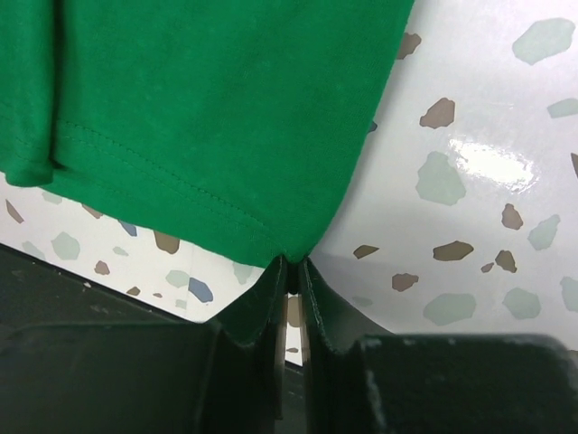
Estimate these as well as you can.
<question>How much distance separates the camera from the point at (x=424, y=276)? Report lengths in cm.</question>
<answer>14.0 centimetres</answer>
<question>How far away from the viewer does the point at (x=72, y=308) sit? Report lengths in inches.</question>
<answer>8.2 inches</answer>
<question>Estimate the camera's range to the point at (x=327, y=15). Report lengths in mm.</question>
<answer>104 millimetres</answer>
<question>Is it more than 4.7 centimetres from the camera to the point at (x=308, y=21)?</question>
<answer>yep</answer>
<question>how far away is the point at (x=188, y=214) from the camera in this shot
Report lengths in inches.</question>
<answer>5.9 inches</answer>
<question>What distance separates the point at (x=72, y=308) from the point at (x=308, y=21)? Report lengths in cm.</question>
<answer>20.3 centimetres</answer>
